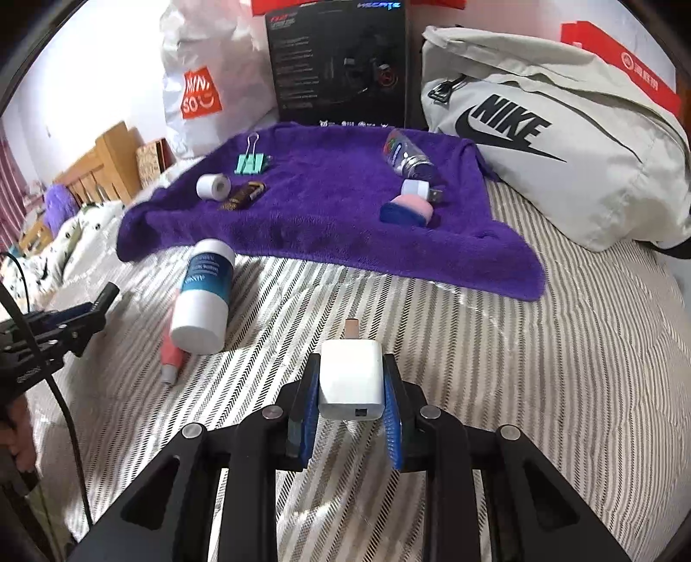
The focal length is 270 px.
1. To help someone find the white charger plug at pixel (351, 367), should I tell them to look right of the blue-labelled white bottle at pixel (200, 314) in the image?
yes
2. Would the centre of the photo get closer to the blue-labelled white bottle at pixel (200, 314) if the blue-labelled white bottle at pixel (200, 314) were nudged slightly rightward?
yes
